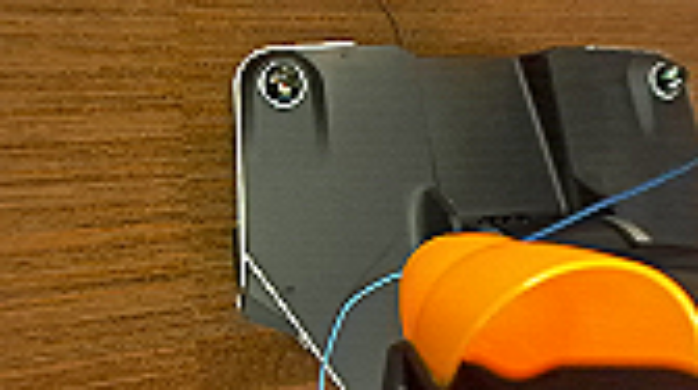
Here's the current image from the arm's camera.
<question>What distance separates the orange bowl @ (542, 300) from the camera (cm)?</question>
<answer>~15.2 cm</answer>
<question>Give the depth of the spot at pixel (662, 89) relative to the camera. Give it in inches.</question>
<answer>~21.0 in</answer>
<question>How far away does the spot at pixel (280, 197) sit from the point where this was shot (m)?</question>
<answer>~0.420 m</answer>
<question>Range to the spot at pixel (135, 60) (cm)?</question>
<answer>~58.7 cm</answer>
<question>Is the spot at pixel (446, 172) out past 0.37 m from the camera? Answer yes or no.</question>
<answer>yes</answer>
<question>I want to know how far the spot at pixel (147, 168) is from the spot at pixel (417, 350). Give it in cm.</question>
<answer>~54.6 cm</answer>
